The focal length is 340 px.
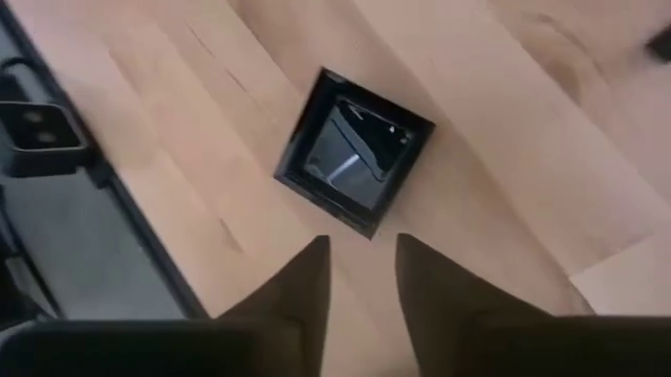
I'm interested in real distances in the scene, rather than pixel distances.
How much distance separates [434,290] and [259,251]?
5.80 inches

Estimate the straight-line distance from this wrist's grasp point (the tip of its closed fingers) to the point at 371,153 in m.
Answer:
0.065

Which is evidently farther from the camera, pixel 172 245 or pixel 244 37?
pixel 172 245

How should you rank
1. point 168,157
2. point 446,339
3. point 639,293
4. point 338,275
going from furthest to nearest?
1. point 168,157
2. point 338,275
3. point 639,293
4. point 446,339

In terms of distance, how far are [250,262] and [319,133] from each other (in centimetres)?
9.4

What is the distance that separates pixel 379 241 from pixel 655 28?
0.460ft

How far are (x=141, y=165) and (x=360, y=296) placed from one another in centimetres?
17.7

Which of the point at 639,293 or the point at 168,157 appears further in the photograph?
the point at 168,157

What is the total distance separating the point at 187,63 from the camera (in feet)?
0.698

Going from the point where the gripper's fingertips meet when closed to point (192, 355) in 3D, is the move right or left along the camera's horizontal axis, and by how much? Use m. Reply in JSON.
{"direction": "left", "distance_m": 0.025}

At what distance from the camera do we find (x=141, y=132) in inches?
9.24

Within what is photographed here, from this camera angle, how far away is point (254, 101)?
0.197 m

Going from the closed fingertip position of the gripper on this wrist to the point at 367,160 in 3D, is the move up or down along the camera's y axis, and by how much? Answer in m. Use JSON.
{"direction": "up", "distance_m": 0.033}

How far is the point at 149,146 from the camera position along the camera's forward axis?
233 mm

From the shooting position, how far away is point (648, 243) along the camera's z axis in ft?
0.442

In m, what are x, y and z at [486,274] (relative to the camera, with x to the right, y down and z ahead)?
(0.073, 0.039, 0.159)

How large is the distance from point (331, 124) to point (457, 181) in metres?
0.068

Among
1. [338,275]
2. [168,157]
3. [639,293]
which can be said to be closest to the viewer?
[639,293]

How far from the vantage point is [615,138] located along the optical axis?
13.5 centimetres

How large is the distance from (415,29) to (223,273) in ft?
0.595

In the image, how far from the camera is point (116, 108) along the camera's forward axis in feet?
0.792

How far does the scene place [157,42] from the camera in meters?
0.220

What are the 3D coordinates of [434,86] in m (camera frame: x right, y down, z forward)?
(0.048, -0.049, 0.159)

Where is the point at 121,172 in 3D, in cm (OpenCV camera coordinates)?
(-15.5, -1.4, 24.7)

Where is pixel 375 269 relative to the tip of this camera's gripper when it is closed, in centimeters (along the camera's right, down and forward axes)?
(1.2, 2.3, 7.1)

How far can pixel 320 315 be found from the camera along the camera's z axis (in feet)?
0.292

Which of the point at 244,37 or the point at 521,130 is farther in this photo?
the point at 244,37
